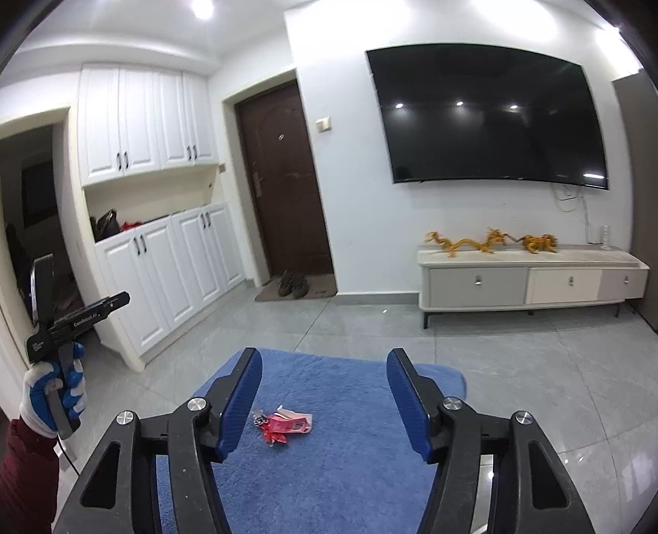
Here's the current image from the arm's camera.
The distance from the camera to pixel (394, 154) is 1.4m.
Between pixel (253, 258) and pixel (313, 301), the more distant from the lens is pixel (253, 258).
Pixel (219, 225) appears at a camera distance of 2.3m.
Comparing pixel (504, 296) with pixel (203, 114), the nearer to the camera is pixel (504, 296).
Pixel (219, 225) and pixel (253, 258) are 0.5m apart.
Pixel (256, 277) has a depth from the camera of 2.6m.
